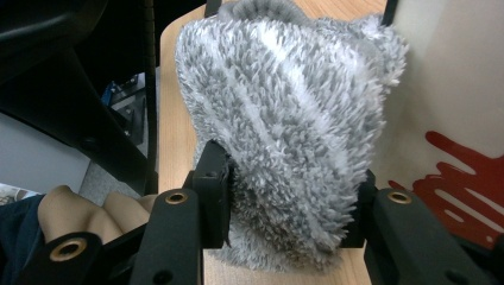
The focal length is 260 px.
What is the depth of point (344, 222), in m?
0.07
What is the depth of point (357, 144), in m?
0.07
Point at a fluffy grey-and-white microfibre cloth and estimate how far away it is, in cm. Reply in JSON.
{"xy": [288, 76], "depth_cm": 6.9}
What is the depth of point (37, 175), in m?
1.07
